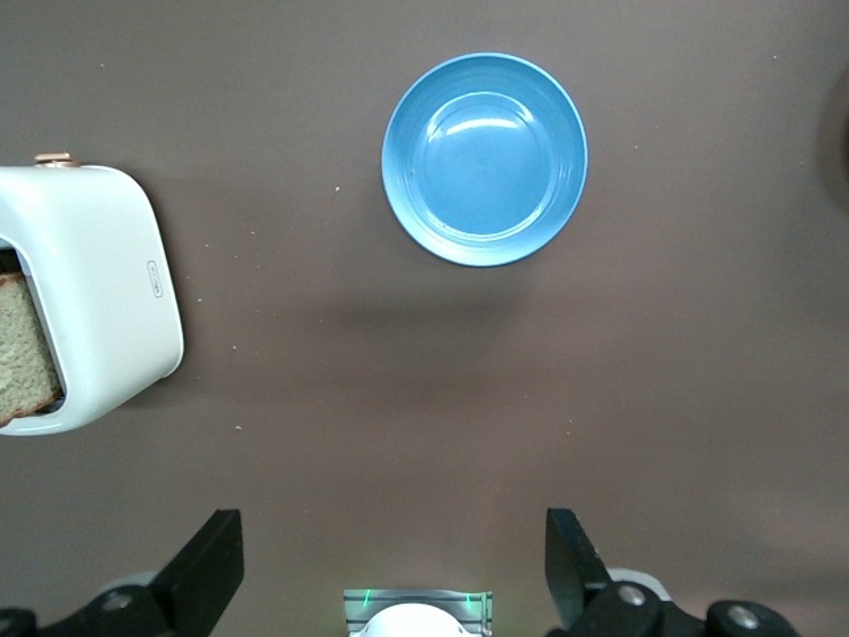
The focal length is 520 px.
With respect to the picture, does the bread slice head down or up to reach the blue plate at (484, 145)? up
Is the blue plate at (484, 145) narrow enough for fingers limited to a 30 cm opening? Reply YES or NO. YES
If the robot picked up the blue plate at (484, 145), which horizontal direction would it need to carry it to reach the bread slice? left
